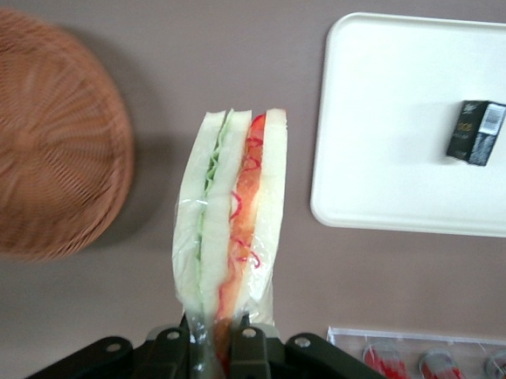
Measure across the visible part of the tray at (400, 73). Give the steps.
Real size ≈ 27.1 cm
Opposite edges: (425, 232), (438, 19)
Size in the image = √((438 − 425)² + (232 − 19)²) = 213 px
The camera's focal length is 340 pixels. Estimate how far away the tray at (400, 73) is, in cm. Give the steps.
Depth = focal length × real size / size in the image = 340 × 27.1 / 213 = 43.3 cm
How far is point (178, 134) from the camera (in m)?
0.44
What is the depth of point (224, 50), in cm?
41.6
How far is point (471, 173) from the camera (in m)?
0.44
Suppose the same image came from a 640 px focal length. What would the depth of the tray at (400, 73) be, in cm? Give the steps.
Depth = focal length × real size / size in the image = 640 × 27.1 / 213 = 81.4 cm
